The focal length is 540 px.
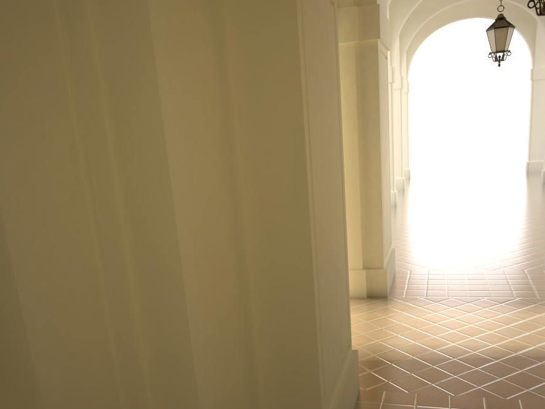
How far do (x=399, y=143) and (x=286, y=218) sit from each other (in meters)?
17.4

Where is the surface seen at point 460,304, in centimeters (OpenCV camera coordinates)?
(261, 138, 745)

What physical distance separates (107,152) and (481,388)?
163 inches

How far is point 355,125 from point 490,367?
12.3 feet

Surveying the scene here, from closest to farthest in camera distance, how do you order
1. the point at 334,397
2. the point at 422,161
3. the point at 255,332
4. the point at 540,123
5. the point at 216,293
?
the point at 216,293 → the point at 255,332 → the point at 334,397 → the point at 540,123 → the point at 422,161

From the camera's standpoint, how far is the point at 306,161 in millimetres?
3530

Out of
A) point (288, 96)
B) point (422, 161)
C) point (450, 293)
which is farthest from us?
point (422, 161)

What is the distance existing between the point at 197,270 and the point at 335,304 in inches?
69.0

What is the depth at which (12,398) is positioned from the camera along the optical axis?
2.24 m

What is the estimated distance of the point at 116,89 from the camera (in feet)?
8.93

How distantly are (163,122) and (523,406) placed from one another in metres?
4.00

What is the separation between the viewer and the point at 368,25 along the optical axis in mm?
7596

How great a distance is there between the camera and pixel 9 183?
215 centimetres

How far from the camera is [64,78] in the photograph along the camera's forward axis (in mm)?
2527

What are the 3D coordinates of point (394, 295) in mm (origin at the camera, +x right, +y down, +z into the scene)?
(1833, 1358, 8058)

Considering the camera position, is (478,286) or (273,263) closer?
(273,263)

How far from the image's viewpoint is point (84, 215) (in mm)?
2580

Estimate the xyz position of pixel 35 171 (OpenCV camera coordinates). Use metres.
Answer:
(-0.99, -0.13, 2.29)

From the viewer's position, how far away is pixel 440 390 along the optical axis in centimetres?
505

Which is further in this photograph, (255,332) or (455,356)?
(455,356)

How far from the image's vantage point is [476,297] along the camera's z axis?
302 inches

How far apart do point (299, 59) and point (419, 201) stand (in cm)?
1453
